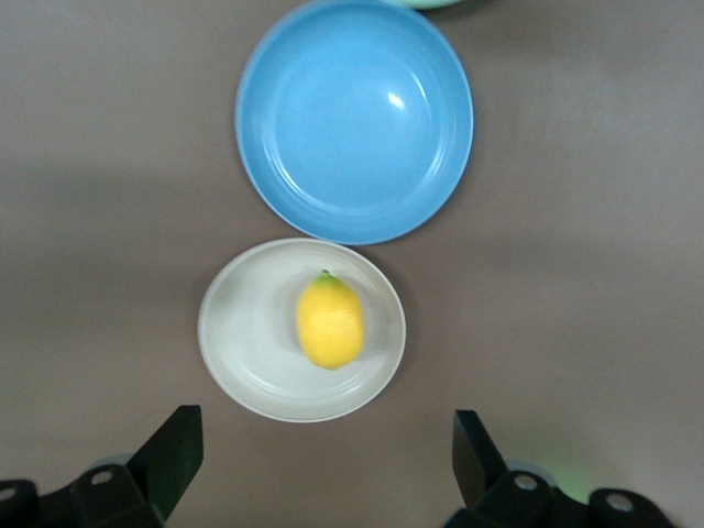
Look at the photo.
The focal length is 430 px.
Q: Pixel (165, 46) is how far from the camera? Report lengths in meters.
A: 0.346 meters
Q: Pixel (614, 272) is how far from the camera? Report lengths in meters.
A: 0.435 meters
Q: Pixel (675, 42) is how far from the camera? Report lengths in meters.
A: 0.370 meters
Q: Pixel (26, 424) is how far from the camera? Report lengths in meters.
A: 0.449 meters
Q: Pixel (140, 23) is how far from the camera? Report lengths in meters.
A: 0.340 meters
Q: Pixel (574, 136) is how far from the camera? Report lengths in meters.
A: 0.390 meters
